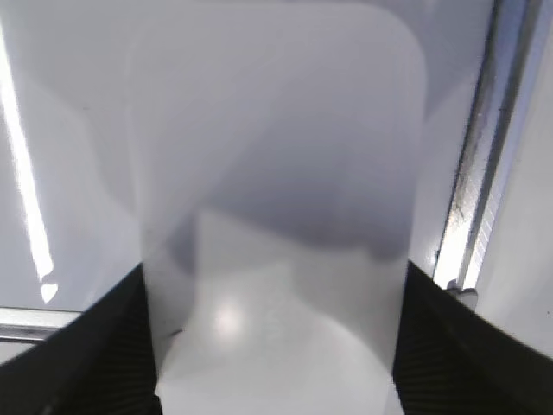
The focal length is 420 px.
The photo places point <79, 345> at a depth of 8 centimeters.
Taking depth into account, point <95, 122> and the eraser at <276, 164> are 10 centimeters apart.
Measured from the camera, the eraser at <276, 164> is 9 centimeters away.
